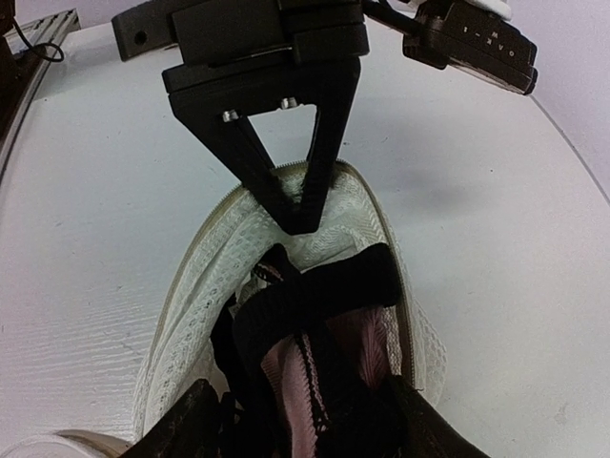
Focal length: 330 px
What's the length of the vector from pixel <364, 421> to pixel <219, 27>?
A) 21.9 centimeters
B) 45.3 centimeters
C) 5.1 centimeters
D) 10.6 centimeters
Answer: D
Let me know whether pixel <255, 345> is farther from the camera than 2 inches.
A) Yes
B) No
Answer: A
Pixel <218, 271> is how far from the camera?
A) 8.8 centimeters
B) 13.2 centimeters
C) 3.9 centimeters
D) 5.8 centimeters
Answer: B
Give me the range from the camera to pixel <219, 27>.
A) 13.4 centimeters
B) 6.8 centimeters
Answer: B
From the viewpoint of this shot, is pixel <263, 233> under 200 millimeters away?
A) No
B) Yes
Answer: B
